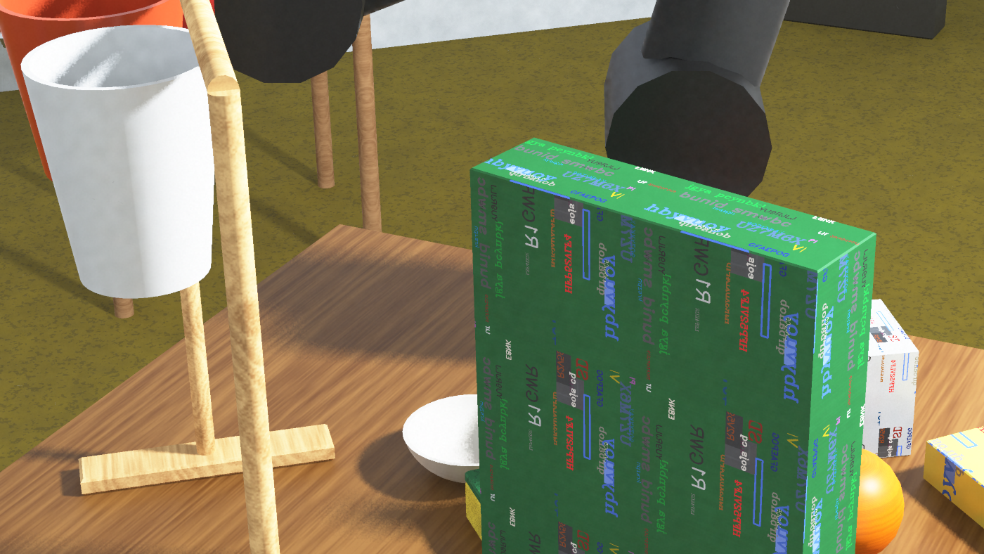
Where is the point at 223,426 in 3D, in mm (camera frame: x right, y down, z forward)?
(-178, 99, 1293)

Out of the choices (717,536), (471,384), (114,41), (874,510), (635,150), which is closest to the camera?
(114,41)

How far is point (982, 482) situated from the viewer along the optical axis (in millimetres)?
1155

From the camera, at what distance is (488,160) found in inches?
38.76

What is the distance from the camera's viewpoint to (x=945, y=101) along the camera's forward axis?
358.3cm

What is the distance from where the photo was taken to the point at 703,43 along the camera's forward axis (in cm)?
123.4

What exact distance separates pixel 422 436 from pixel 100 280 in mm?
461

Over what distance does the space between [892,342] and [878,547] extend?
157 mm

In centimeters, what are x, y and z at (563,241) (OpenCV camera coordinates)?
(3.5, -1.7, 95.3)

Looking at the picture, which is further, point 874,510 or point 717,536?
point 874,510

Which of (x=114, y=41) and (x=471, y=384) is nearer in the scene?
(x=114, y=41)

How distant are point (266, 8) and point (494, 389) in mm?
323

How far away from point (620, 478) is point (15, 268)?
7.230 ft

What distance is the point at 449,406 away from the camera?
4.144 ft

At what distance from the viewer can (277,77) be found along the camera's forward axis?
1227 mm

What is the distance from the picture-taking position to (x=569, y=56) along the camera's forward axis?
151.80 inches

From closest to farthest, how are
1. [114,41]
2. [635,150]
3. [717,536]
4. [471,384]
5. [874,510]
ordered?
[114,41], [717,536], [874,510], [635,150], [471,384]

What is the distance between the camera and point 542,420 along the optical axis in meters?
1.008

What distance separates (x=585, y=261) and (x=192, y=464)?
1.267 ft

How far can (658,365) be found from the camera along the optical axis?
0.942 m

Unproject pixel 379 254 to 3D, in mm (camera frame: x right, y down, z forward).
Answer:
(-88, -18, 1529)

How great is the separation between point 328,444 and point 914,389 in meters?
0.371

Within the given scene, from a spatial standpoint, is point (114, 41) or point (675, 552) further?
point (675, 552)
